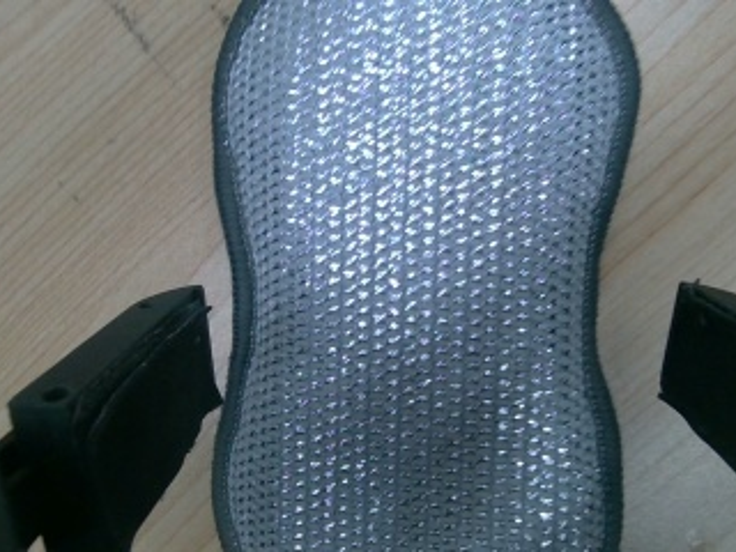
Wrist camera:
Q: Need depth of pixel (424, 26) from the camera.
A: ~10.1 centimeters
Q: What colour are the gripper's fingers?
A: Black
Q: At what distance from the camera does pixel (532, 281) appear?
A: ~10.2 centimeters
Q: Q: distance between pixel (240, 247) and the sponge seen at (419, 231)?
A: ~3.8 centimeters
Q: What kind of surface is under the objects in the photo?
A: A light wooden surface
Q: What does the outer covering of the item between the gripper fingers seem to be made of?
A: Shiny woven mesh
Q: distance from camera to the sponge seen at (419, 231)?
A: ~10.2 centimeters
